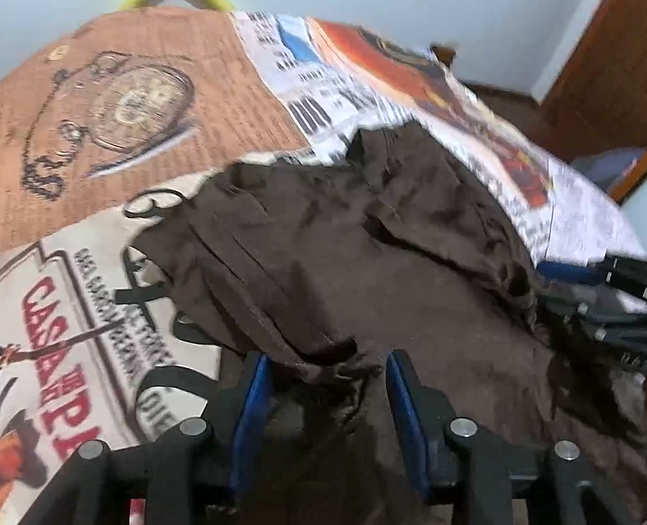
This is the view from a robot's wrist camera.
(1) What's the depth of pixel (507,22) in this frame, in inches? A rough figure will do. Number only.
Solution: 54
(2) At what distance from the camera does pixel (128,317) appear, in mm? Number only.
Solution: 205
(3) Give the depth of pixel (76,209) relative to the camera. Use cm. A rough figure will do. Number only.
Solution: 27
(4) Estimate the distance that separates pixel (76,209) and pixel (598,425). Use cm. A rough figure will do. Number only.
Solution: 48
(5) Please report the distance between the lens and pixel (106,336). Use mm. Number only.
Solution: 195
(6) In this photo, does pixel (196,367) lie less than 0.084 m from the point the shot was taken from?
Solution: no
